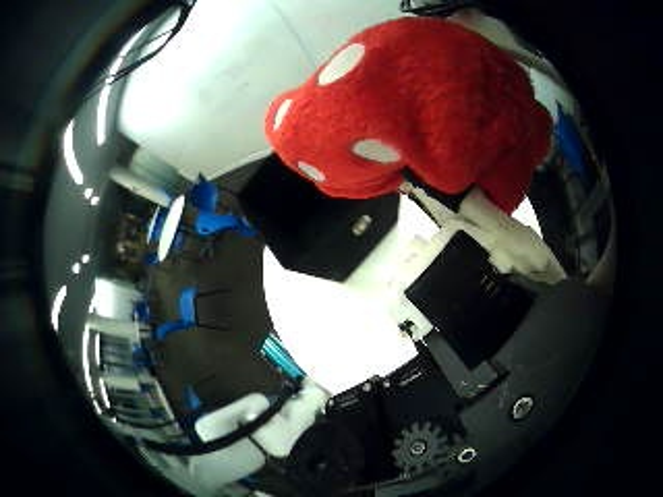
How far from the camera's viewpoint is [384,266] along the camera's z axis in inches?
17.72

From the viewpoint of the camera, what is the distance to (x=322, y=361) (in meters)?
0.426

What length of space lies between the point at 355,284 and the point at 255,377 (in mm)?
1901

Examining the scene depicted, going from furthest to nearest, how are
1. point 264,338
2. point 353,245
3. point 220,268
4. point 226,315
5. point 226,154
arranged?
point 226,154 > point 220,268 > point 226,315 > point 264,338 > point 353,245

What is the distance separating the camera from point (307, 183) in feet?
1.610

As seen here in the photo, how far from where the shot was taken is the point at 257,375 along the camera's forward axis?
133.0 centimetres

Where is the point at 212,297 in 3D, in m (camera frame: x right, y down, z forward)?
(-1.741, 0.780, 1.905)

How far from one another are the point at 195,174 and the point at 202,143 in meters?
1.292

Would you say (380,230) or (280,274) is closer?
(380,230)

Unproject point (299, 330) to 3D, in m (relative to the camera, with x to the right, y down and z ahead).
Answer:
(-0.102, 0.292, 0.486)

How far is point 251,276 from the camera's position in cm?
175.3

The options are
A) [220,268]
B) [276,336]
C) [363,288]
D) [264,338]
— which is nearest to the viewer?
[363,288]

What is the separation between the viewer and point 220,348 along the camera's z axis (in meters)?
1.590

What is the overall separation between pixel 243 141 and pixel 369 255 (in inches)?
122.19

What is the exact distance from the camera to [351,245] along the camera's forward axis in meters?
0.316

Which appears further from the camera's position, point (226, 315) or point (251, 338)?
point (226, 315)

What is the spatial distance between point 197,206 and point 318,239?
5.507 feet

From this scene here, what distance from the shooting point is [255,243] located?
6.218 ft

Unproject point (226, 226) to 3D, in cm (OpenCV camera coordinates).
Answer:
(-60.5, -10.8, 81.5)

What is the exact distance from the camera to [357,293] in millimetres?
458

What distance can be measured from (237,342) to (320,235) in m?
1.934

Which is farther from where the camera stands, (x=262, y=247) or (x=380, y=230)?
(x=262, y=247)

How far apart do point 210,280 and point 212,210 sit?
46.68 inches
